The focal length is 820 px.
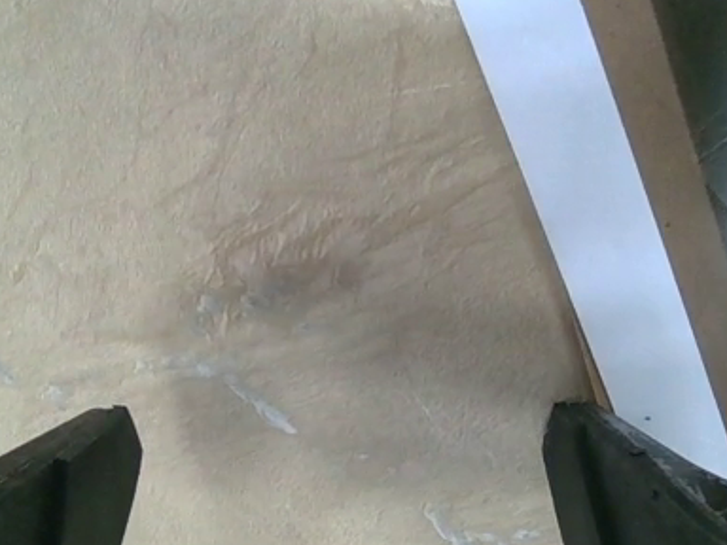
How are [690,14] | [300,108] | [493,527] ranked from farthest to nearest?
1. [493,527]
2. [300,108]
3. [690,14]

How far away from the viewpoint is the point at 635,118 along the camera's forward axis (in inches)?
4.97

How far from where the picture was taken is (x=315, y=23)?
0.133 meters

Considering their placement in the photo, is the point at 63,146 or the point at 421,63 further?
the point at 63,146

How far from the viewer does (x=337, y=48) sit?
0.133m

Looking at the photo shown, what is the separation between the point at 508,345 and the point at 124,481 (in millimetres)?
72

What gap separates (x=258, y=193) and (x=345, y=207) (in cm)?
1.6

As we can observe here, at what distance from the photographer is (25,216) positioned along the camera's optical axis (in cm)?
16.2

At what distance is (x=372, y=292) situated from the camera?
15.0 centimetres

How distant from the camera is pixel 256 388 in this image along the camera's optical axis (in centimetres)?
16.5

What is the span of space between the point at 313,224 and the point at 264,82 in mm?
26

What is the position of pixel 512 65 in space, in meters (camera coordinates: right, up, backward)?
(0.023, 0.033, -0.128)

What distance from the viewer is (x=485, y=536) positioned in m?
0.167

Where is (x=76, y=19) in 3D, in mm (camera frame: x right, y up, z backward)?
(-49, 44, -142)

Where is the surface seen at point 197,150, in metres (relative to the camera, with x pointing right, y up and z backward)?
(-0.029, 0.022, -0.147)

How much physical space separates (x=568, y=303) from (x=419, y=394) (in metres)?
0.034

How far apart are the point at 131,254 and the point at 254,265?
2.5 cm

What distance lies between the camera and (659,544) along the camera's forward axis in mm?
100

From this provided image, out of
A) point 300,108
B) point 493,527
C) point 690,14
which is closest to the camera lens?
point 690,14

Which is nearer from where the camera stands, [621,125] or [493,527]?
[621,125]

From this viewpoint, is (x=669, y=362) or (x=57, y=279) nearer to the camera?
(x=669, y=362)

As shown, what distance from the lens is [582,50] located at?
0.124 metres
